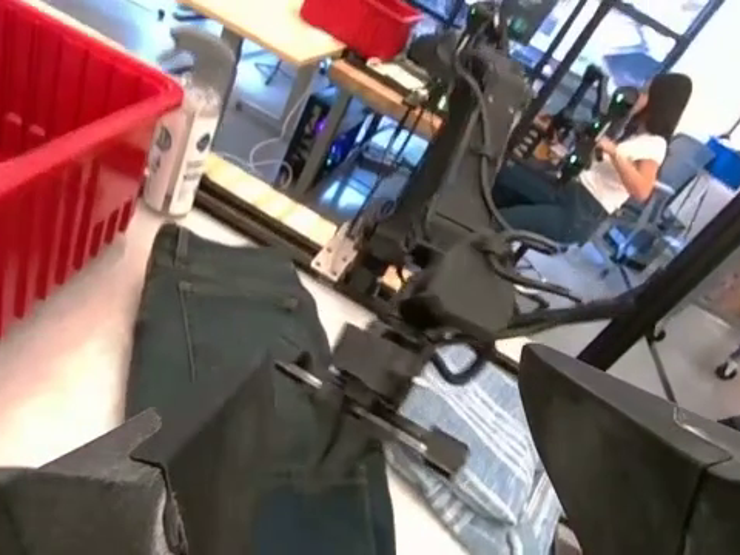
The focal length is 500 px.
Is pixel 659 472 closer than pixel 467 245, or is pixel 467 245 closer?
pixel 659 472

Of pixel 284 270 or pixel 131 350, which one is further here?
pixel 284 270

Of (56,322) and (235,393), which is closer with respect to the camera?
(235,393)

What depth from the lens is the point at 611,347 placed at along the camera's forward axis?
0.719 m

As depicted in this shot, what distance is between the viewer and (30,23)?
54.4 centimetres

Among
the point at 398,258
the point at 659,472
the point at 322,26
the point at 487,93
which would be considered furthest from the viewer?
the point at 322,26

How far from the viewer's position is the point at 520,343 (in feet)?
3.075

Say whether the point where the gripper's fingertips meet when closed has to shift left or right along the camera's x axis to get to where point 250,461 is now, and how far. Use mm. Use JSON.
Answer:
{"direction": "left", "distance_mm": 27}

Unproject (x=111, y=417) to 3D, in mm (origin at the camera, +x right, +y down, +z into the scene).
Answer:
(-251, 136, 472)

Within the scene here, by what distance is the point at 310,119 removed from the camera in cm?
250.6

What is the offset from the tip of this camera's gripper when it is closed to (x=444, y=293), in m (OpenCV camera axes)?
(0.047, -0.009, 0.248)

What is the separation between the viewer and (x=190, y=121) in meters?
0.642

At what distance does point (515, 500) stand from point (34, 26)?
763 mm

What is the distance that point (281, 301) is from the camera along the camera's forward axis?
2.245ft

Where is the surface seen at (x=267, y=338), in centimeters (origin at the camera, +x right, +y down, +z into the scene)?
(-13.2, 7.8, 63.5)

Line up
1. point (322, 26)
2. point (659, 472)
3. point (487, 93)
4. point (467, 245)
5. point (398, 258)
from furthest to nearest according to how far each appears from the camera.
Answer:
point (322, 26) → point (398, 258) → point (487, 93) → point (467, 245) → point (659, 472)

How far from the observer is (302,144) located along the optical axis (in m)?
2.488

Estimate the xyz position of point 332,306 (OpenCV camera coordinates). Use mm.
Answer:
(-59, 44, 764)

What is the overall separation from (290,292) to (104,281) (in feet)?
0.792

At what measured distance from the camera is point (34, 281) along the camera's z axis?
1.549ft

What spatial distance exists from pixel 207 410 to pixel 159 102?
52.7 cm

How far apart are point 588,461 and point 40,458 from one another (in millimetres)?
478

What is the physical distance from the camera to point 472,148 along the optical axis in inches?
19.27

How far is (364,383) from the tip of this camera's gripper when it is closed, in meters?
0.276

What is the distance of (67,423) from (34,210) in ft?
0.643

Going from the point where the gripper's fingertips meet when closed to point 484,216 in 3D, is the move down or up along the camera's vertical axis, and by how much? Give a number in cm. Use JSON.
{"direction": "up", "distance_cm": 7.7}

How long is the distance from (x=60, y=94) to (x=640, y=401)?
692 millimetres
